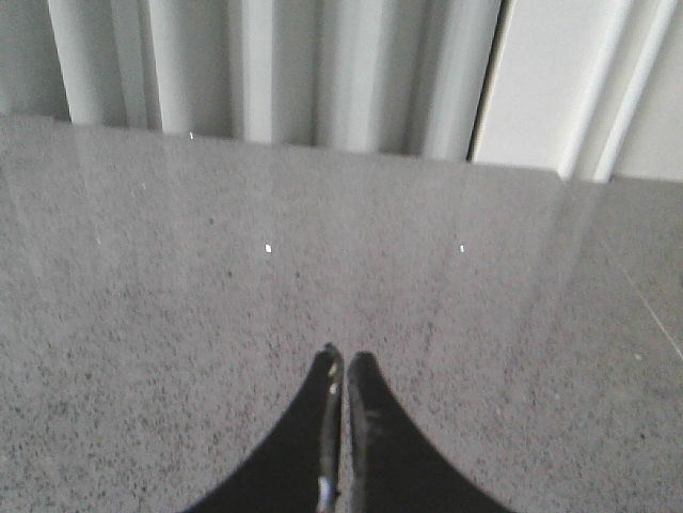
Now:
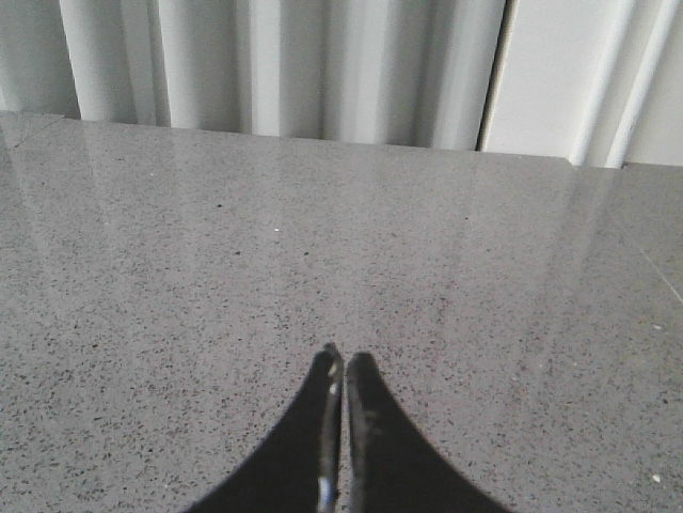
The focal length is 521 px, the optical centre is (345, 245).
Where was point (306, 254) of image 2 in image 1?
[297, 276]
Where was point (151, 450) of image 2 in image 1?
[144, 489]
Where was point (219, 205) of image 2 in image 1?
[211, 220]
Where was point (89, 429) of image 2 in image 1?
[83, 466]
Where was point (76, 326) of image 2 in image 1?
[70, 355]
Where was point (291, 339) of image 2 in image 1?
[282, 369]
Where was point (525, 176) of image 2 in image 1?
[515, 190]
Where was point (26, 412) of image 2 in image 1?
[21, 448]
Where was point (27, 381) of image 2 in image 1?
[22, 414]
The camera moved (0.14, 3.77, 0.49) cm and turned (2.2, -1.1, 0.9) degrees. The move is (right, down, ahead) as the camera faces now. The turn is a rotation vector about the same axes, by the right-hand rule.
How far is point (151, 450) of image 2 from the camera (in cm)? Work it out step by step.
Same point in image 1: (144, 489)
Lens distortion: small
Corrected for the turn = (144, 489) rotated by (-2.2, 1.1, -0.9) degrees = (156, 515)
Disparity in y = 515 - 450 = 65 px
Pixels from centre = 515 - 245 = 270 px
Depth = (focal length × move down - pixels from centre × move ahead) / disparity = (521 × 3.77 - 270 × 0.49) / 65 = (1964.17 - 132.3) / 65 = 1831.87 / 65 = 28.2 cm
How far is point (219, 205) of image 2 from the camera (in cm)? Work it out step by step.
Same point in image 1: (211, 220)
Lens distortion: small
Corrected for the turn = (211, 220) rotated by (-2.2, 1.1, -0.9) degrees = (222, 242)
Disparity in y = 242 - 205 = 37 px
Pixels from centre = 242 - 245 = -3 px
Depth = (focal length × move down - pixels from centre × move ahead) / disparity = (521 × 3.77 - (-3) × 0.49) / 37 = (1964.17 - (-1.47)) / 37 = 1965.64 / 37 = 53.1 cm
